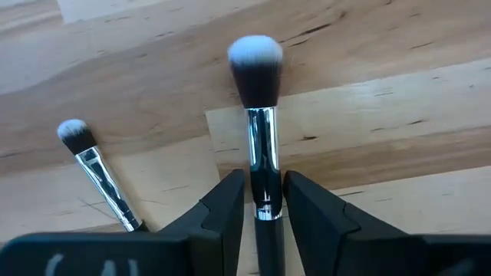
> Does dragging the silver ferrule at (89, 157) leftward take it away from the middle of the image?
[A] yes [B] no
A
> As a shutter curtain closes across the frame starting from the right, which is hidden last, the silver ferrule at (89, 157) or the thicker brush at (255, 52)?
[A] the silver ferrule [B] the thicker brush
A
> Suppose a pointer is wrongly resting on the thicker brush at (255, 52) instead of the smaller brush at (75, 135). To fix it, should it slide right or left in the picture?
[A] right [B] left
B
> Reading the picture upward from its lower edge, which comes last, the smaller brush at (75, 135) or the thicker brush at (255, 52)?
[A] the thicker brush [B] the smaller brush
A
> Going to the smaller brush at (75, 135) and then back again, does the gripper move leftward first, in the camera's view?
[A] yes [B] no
A
